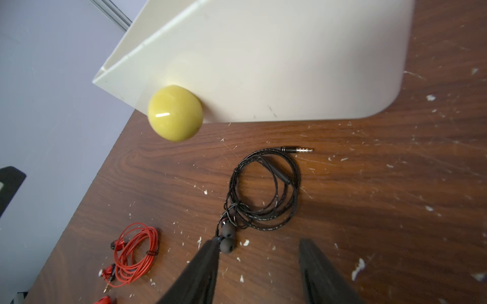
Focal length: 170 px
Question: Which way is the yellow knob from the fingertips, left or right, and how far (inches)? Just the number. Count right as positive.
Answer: -1.6

